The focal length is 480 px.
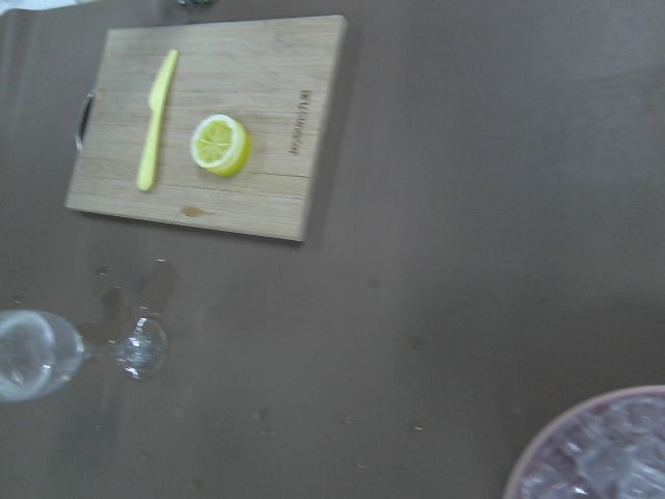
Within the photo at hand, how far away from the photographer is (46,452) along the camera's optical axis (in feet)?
1.87

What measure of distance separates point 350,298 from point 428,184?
5.17 inches

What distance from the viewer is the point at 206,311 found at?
51.9cm

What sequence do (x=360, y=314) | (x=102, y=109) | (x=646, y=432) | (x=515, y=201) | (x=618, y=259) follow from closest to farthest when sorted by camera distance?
(x=646, y=432) → (x=618, y=259) → (x=515, y=201) → (x=360, y=314) → (x=102, y=109)

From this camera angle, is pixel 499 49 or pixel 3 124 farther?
pixel 3 124

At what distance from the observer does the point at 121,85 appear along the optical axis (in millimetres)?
597

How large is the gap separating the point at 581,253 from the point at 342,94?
0.904 feet

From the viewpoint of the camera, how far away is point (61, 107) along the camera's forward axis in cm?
65.7

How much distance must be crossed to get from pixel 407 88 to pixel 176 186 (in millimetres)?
273

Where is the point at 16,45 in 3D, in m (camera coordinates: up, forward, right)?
(0.304, 0.716, -0.476)

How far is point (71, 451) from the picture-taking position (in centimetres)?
55.6

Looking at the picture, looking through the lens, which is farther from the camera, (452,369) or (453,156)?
(453,156)

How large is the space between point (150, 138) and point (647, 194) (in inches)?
19.77

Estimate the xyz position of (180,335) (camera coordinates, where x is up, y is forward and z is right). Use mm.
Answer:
(-96, 527, -168)

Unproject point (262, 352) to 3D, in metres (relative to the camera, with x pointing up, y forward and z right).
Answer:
(-0.106, 0.487, -0.072)

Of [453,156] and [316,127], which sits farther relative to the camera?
[316,127]

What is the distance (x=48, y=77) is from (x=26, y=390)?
0.48m

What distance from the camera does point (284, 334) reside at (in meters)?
0.48

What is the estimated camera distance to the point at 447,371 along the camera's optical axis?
0.42 m

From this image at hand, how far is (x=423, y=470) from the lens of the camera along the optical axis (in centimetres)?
41.4

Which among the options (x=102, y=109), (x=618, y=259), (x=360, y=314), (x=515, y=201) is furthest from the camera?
(x=102, y=109)

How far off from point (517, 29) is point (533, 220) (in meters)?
0.18

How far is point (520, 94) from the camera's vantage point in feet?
1.42
